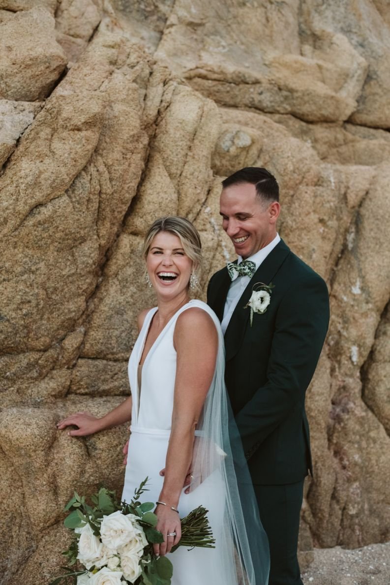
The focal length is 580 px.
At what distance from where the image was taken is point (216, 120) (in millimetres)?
6441

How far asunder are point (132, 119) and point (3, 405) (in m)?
2.97

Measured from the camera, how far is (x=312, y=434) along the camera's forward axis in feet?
21.1

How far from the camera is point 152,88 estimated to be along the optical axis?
6.14 meters

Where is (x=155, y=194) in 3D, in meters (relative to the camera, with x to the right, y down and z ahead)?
(-0.41, -1.02, 5.99)

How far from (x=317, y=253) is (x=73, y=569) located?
4.18m

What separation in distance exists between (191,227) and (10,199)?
1.92 meters

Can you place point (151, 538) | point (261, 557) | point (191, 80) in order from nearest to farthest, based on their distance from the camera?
point (151, 538) < point (261, 557) < point (191, 80)

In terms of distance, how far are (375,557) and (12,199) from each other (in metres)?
5.23

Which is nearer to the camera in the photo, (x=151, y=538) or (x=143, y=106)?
(x=151, y=538)

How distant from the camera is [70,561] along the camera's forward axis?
11.2ft

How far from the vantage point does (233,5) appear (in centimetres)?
794

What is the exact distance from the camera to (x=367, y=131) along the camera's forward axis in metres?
8.33

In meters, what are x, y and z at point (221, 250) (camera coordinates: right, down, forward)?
(0.29, -0.45, 6.28)

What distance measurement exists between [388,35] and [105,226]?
5.93 metres

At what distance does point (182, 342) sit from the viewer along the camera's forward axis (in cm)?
367

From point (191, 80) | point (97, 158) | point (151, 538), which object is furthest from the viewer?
point (191, 80)

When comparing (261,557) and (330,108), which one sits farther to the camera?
(330,108)

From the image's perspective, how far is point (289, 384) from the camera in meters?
3.84

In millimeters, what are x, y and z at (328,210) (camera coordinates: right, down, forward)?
(1575, -971, 6852)

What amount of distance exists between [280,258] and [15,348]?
8.50ft

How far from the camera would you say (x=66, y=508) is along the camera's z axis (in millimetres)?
3439
